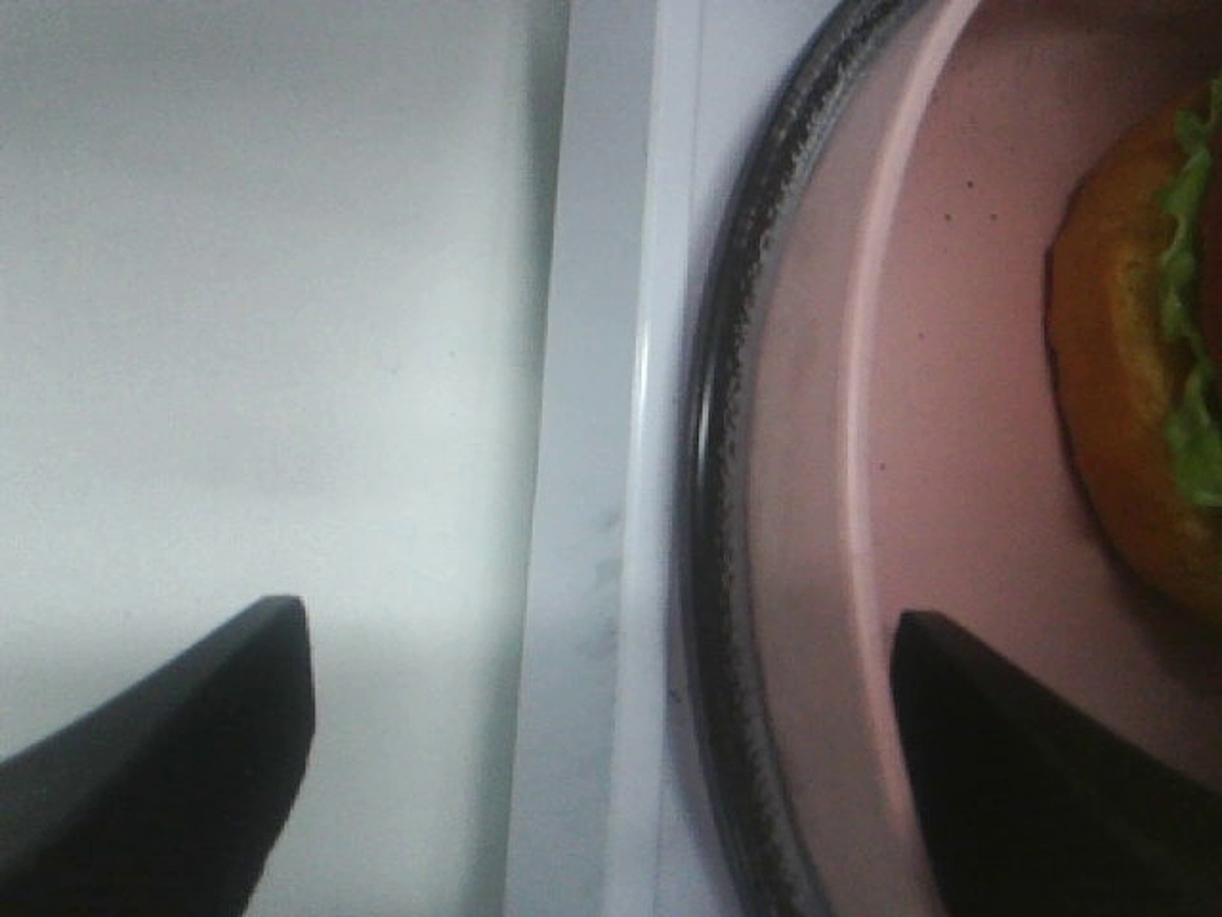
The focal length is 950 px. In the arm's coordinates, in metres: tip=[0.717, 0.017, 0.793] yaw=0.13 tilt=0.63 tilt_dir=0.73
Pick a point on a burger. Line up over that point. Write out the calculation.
Burger: pixel (1135, 285)
Going straight down, the gripper lands at: (560, 647)
Offset right in the picture: about 0.087 m
Offset up in the picture: about 0.052 m
Picture right, in the arm's axes = (cos(yaw), sin(yaw)) = (cos(0.13), sin(0.13)) = (0.992, 0.130)
Picture up, in the arm's axes = (-sin(yaw), cos(yaw)) = (-0.130, 0.992)
Move = offset right * picture right + offset up * picture up = 0.087 * (0.992, 0.130) + 0.052 * (-0.130, 0.992) = (0.080, 0.063) m
New position = tip + move = (0.717, 0.017) + (0.080, 0.063) = (0.797, 0.080) m
Length of the move = sqrt(0.080^2 + 0.063^2) = 0.102 m
Lined up before the move (within 0.02 m)? 0.102 >= 0.02, so no
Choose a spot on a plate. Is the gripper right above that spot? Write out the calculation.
Plate: pixel (913, 138)
Going straight down, the gripper lands at: (560, 647)
Offset right in the picture: about 0.024 m
Offset up in the picture: about 0.064 m
Picture right, in the arm's axes = (cos(yaw), sin(yaw)) = (cos(0.13), sin(0.13)) = (0.992, 0.130)
Picture up, in the arm's axes = (-sin(yaw), cos(yaw)) = (-0.130, 0.992)
Move = offset right * picture right + offset up * picture up = 0.024 * (0.992, 0.130) + 0.064 * (-0.130, 0.992) = (0.015, 0.067) m
New position = tip + move = (0.717, 0.017) + (0.015, 0.067) = (0.732, 0.084) m
Length of the move = sqrt(0.015^2 + 0.067^2) = 0.069 m
Lined up (within 0.02 m)? 0.069 >= 0.02, so no
